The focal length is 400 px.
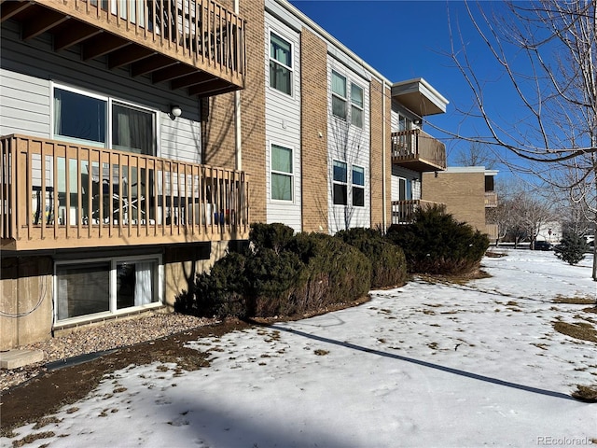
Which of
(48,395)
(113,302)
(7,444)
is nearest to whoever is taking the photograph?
(7,444)

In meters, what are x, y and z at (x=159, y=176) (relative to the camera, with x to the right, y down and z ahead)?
(-2.50, -0.85, 7.15)

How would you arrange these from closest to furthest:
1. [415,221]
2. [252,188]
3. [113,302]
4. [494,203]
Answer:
[113,302], [252,188], [415,221], [494,203]

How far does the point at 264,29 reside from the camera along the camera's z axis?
9828mm

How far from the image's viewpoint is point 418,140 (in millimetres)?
16062

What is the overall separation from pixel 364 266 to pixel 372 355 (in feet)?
13.3

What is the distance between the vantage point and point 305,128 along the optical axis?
1126 centimetres

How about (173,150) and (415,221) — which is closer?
(173,150)

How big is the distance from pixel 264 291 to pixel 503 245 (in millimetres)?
45932

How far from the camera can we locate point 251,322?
22.1 feet

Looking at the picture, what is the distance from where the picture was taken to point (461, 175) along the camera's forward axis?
33062 mm

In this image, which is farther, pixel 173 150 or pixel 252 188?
pixel 252 188

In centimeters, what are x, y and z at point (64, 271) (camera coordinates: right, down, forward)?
(-343, 69, 586)

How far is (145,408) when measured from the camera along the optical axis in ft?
11.4

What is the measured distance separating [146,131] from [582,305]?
9.63m

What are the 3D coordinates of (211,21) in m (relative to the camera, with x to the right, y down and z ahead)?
(-1.63, -3.77, 7.43)

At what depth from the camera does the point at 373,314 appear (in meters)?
7.45

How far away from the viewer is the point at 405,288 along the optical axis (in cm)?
1046

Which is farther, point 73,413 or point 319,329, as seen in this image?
point 319,329

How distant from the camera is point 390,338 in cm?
582

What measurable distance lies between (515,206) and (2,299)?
46.1 metres

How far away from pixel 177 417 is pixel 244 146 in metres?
6.65

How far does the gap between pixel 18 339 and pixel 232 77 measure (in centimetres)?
535
